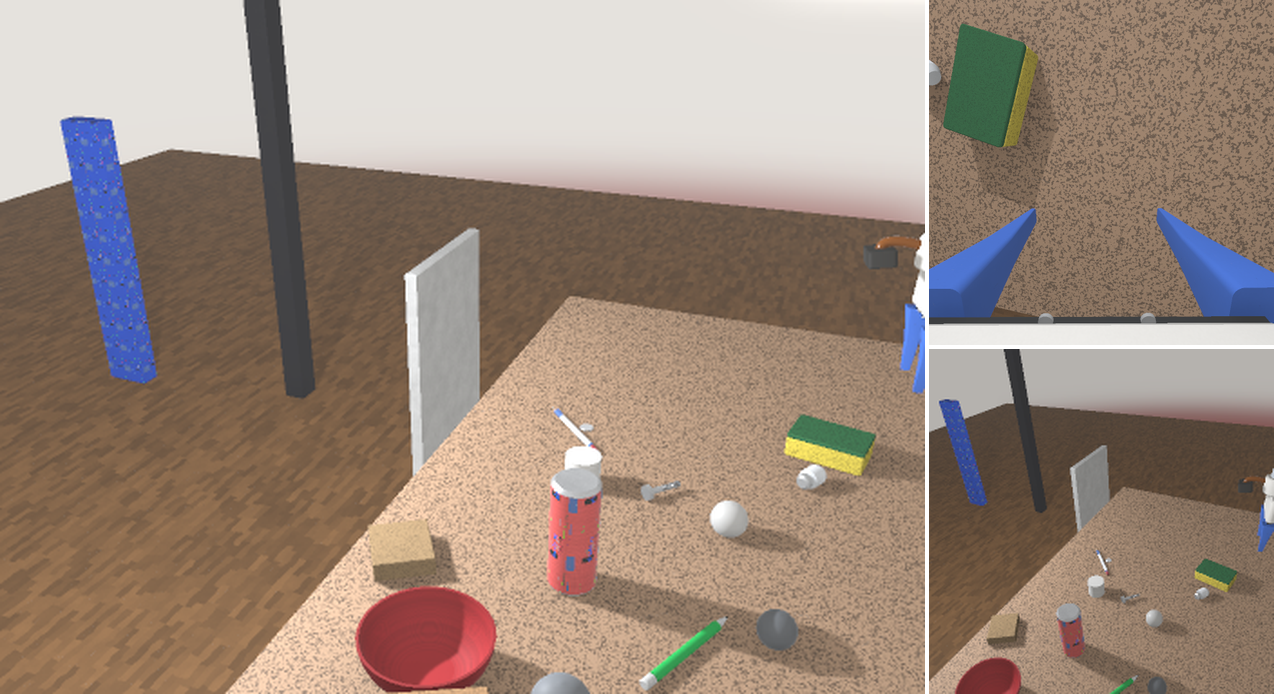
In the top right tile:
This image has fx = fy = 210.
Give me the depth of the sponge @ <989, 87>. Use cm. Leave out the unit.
19.5
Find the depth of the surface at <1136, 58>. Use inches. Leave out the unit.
8.2
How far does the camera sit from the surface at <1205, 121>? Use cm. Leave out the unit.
21.3
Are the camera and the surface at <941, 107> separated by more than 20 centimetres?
yes
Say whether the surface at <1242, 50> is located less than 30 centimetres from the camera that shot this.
yes
